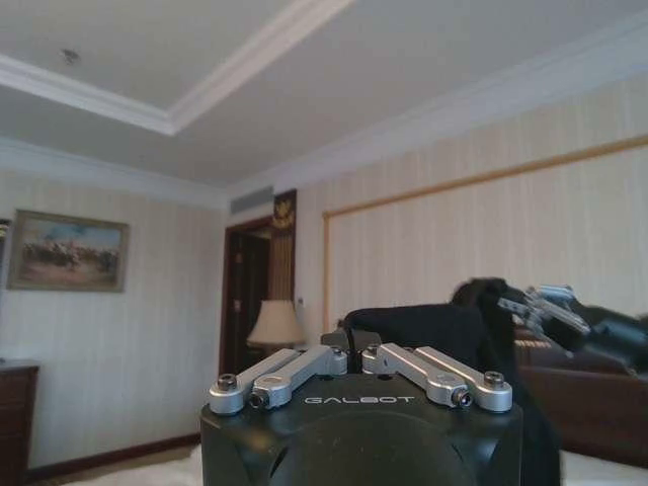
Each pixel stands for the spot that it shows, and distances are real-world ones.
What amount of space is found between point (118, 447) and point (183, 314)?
1191mm

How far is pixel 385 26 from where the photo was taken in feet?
5.734

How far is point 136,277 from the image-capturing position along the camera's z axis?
3.511 m

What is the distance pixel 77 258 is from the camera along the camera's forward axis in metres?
3.199

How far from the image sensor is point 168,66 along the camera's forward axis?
87.10 inches

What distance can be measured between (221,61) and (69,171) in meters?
1.907

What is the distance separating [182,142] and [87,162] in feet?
3.248

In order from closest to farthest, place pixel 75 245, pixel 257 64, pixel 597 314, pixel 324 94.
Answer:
1. pixel 597 314
2. pixel 257 64
3. pixel 324 94
4. pixel 75 245

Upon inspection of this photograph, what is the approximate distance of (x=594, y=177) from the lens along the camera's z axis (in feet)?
5.827

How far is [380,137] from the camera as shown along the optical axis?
107.54 inches

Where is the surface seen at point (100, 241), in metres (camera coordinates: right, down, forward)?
(-1.890, -0.063, 3.336)

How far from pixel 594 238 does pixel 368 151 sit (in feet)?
4.973

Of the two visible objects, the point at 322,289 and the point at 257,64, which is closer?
the point at 257,64

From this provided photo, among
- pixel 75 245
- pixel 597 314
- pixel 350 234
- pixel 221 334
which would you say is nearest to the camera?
pixel 597 314

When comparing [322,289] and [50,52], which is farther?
[322,289]

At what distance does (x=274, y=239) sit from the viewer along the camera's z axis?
3.438 m

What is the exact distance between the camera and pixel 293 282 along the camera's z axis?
3223mm

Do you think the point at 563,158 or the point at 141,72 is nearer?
the point at 563,158

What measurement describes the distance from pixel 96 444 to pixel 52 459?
11.62 inches

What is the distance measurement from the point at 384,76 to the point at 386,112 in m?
0.410

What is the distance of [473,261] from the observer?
2.145 metres

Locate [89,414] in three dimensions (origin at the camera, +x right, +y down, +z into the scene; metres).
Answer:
(-1.884, 1.323, 3.160)

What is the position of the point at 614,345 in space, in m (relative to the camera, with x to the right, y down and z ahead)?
(0.290, 0.097, 0.398)
